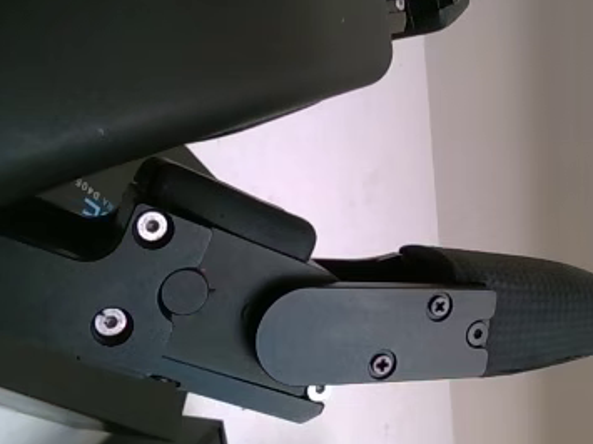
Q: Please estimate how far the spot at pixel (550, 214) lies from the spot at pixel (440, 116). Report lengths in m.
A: 0.081
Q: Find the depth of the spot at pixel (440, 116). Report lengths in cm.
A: 35.9
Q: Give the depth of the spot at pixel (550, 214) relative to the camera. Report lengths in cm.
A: 35.3
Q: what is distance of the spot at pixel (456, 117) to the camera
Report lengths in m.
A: 0.356
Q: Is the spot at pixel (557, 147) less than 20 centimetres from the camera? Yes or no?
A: no
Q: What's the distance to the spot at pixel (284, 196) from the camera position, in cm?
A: 22.8
